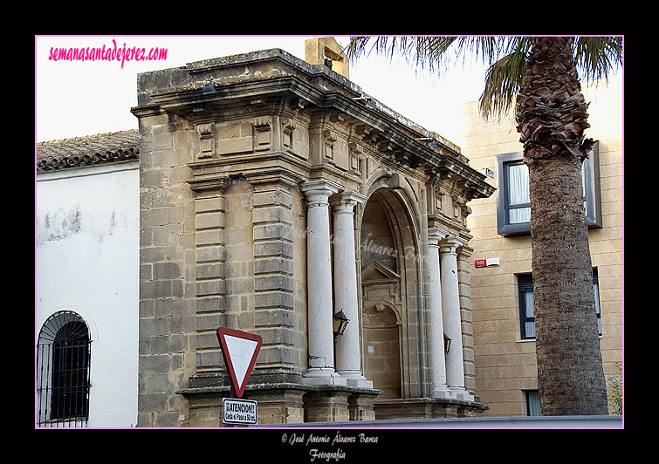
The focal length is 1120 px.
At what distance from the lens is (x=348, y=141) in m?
20.3

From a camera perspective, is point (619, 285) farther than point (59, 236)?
Yes

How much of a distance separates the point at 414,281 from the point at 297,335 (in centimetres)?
538

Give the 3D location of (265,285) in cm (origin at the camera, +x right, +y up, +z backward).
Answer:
(-103, -86, -1808)

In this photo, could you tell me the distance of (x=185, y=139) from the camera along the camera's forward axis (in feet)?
63.1

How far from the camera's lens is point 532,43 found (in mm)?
15109

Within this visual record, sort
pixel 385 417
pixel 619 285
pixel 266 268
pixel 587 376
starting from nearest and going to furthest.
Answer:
pixel 587 376 → pixel 266 268 → pixel 385 417 → pixel 619 285

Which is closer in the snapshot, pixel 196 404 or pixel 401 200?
pixel 196 404

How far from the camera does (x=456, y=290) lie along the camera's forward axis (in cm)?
2431

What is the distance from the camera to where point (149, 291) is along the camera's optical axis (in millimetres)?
19094

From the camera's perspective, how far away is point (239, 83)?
59.8 feet

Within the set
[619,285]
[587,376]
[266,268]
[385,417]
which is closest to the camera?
[587,376]

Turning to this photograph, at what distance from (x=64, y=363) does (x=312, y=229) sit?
5.46m

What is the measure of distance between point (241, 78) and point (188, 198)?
221cm

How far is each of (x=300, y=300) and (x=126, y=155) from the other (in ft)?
14.2

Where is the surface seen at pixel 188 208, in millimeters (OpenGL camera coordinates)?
(-2378, 391, -19000)

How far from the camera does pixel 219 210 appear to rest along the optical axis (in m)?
18.6

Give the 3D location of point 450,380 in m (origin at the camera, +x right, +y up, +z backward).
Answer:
(2.58, -3.16, -23.84)

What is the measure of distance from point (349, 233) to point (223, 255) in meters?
2.54

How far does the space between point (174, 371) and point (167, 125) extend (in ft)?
13.9

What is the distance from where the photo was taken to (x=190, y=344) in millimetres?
18547

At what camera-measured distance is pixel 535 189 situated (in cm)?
1449
